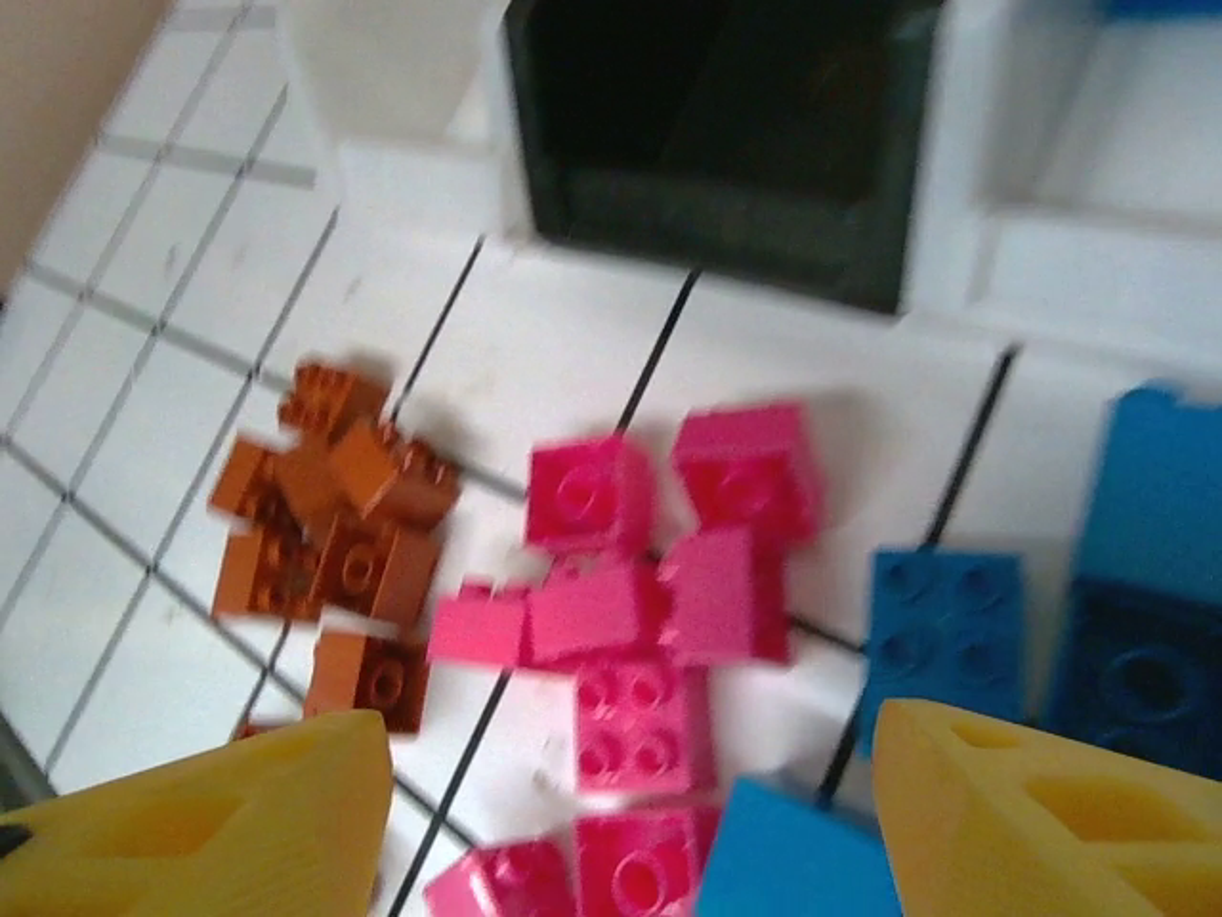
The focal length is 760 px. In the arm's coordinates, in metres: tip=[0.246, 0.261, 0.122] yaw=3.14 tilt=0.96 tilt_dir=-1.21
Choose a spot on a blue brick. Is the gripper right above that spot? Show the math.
Blue brick: at (1152, 535)
Where the gripper would land: (834, 766)
Error right in the picture ≈ 0.072 m
Error up in the picture ≈ 0.037 m
Picture right, in the arm's axes = (cos(yaw), sin(yaw)) = (cos(3.14), sin(3.14)) = (-1.000, 0.002)
Picture up, in the arm's axes = (-sin(yaw), cos(yaw)) = (-0.002, -1.000)
Move = error right · picture right + error up · picture up = 0.072 · (-1.000, 0.002) + 0.037 · (-0.002, -1.000) = (-0.072, -0.037) m
New position = tip + move = (0.246, 0.261) + (-0.072, -0.037) = (0.174, 0.224) m
Distance to move = √((-0.072)² + (-0.037)²) = 0.081 m
Lined up (within 0.02 m)? 0.081 ≥ 0.02, so no
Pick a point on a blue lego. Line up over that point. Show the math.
Blue lego: at (944, 606)
Where the gripper would land: (834, 766)
Error right in the picture ≈ 0.033 m
Error up in the picture ≈ 0.031 m
Picture right, in the arm's axes = (cos(yaw), sin(yaw)) = (cos(3.14), sin(3.14)) = (-1.000, 0.002)
Picture up, in the arm's axes = (-sin(yaw), cos(yaw)) = (-0.002, -1.000)
Move = error right · picture right + error up · picture up = 0.033 · (-1.000, 0.002) + 0.031 · (-0.002, -1.000) = (-0.033, -0.031) m
New position = tip + move = (0.246, 0.261) + (-0.033, -0.031) = (0.213, 0.230) m
Distance to move = √((-0.033)² + (-0.031)²) = 0.045 m
Already lined up (within 0.02 m)? 0.045 ≥ 0.02, so no
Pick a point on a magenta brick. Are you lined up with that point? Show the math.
Magenta brick: at (642, 711)
Where the gripper would land: (834, 766)
Error right in the picture ≈ -0.043 m
Error up in the picture ≈ 0.014 m
Picture right, in the arm's axes = (cos(yaw), sin(yaw)) = (cos(3.14), sin(3.14)) = (-1.000, 0.002)
Picture up, in the arm's axes = (-sin(yaw), cos(yaw)) = (-0.002, -1.000)
Move = error right · picture right + error up · picture up = -0.043 · (-1.000, 0.002) + 0.014 · (-0.002, -1.000) = (0.043, -0.014) m
New position = tip + move = (0.246, 0.261) + (0.043, -0.014) = (0.289, 0.247) m
Distance to move = √(0.043² + (-0.014)²) = 0.045 m
Lined up (within 0.02 m)? 0.045 ≥ 0.02, so no
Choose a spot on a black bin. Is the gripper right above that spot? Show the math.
Black bin: at (722, 134)
Where the gripper would land: (834, 766)
Error right in the picture ≈ -0.008 m
Error up in the picture ≈ 0.199 m
Picture right, in the arm's axes = (cos(yaw), sin(yaw)) = (cos(3.14), sin(3.14)) = (-1.000, 0.002)
Picture up, in the arm's axes = (-sin(yaw), cos(yaw)) = (-0.002, -1.000)
Move = error right · picture right + error up · picture up = -0.008 · (-1.000, 0.002) + 0.199 · (-0.002, -1.000) = (0.008, -0.199) m
New position = tip + move = (0.246, 0.261) + (0.008, -0.199) = (0.254, 0.062) m
Distance to move = √(0.008² + (-0.199)²) = 0.199 m
Lined up (within 0.02 m)? 0.199 ≥ 0.02, so no
